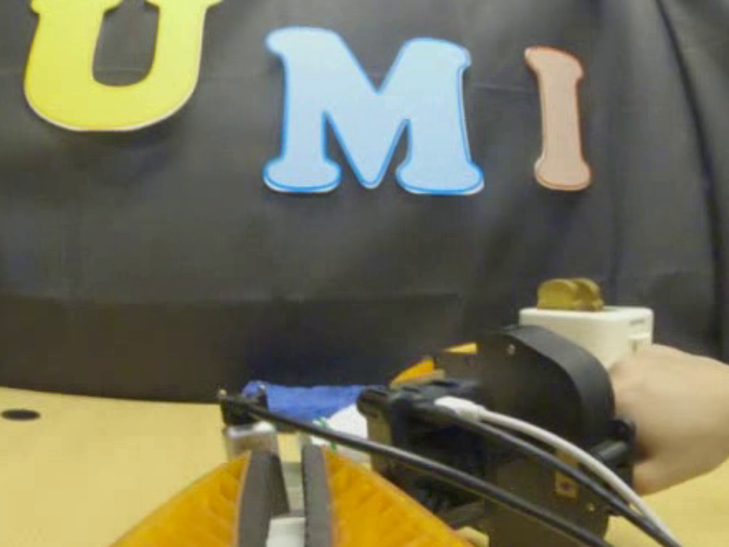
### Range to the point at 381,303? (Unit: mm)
About 844 mm.

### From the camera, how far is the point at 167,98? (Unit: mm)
772 mm from the camera.

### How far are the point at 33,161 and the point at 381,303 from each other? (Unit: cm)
Around 62.1 cm.

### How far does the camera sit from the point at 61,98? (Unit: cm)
It's about 71.6 cm away.

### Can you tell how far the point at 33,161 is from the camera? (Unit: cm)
Depth: 70.3 cm.

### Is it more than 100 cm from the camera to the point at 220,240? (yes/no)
no

